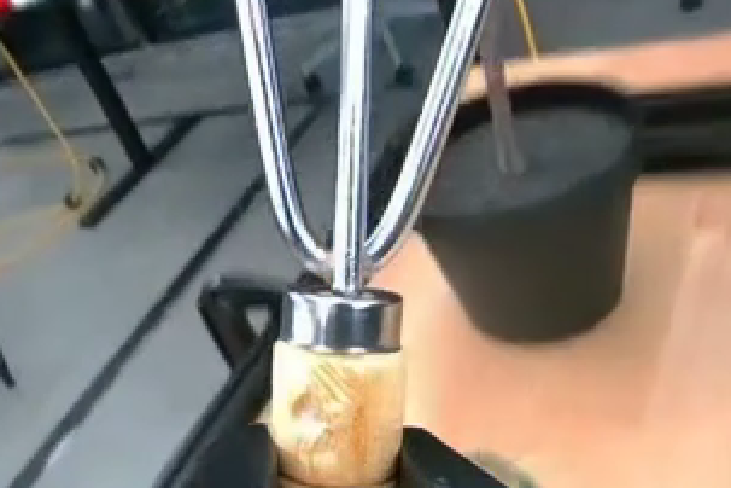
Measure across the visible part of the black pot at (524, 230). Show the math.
Physical size ≈ 13.3 cm
Edges: (508, 340), (543, 86)
Apparent size = √((543 - 508)² + (340 - 86)²) = 256 px
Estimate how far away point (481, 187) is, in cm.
36.5
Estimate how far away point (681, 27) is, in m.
2.265
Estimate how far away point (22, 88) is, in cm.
450.3
